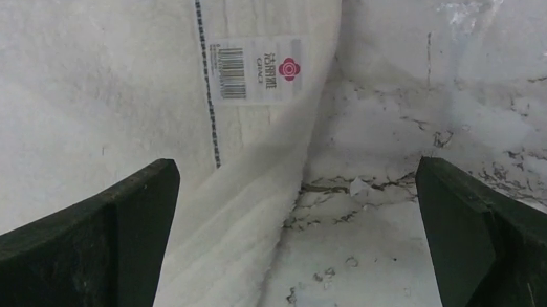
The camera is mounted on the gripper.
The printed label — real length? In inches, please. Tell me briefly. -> Roughly 1.8 inches at its longest.
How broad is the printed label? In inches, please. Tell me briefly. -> 1.2 inches or so.
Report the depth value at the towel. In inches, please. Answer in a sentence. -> I'd estimate 8.9 inches.
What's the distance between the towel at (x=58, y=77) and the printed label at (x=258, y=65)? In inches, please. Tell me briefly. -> Just about 4.1 inches.
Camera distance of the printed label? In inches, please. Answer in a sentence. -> It's roughly 8.0 inches from the lens.
